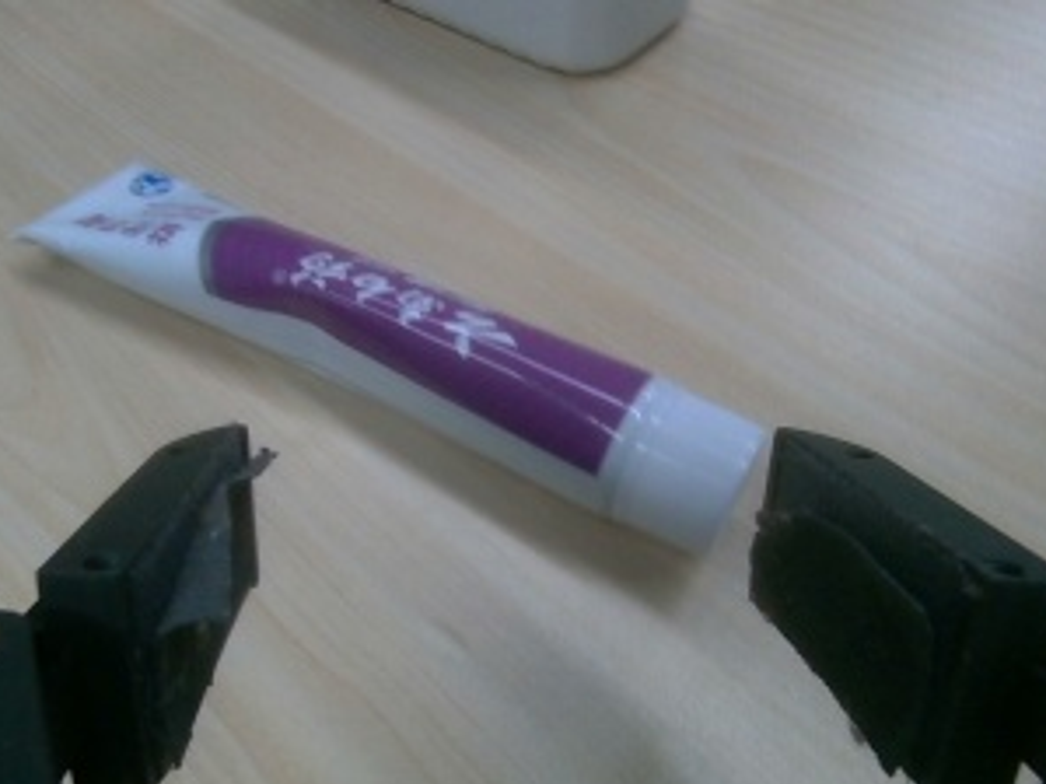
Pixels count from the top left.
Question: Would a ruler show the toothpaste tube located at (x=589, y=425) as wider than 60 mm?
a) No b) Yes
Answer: a) No

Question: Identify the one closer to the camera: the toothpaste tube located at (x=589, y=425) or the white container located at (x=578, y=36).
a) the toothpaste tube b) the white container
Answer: a) the toothpaste tube

